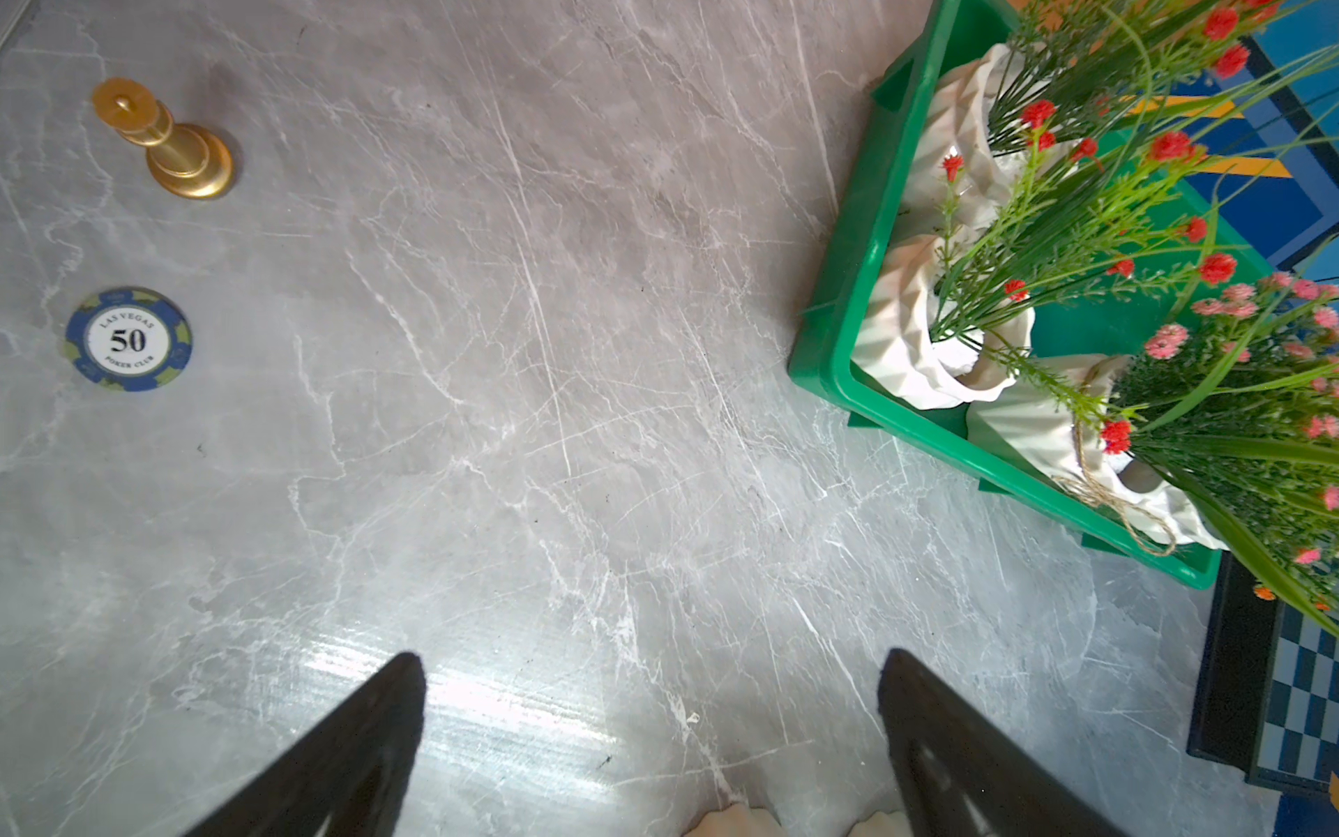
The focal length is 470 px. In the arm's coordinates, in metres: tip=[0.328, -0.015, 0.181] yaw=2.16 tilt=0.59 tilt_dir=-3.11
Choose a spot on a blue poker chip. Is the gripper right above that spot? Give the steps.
Blue poker chip: at (127, 333)
Going straight down, the gripper lands at: (552, 519)
Gap right in the picture ~ -0.175 m
Gap up in the picture ~ 0.086 m
Picture right, in the arm's axes = (cos(yaw), sin(yaw)) = (cos(2.16), sin(2.16)) = (-0.556, 0.831)
Picture up, in the arm's axes = (-sin(yaw), cos(yaw)) = (-0.831, -0.556)
Move = gap right * picture right + gap up * picture up = -0.175 * (-0.556, 0.831) + 0.086 * (-0.831, -0.556) = (0.026, -0.193) m
Goal = tip + move = (0.328, -0.015) + (0.026, -0.193) = (0.354, -0.208) m
Length of the move = sqrt(0.026**2 + (-0.193)**2) = 0.195 m
Lined up (within 0.02 m)? 0.195 >= 0.02, so no
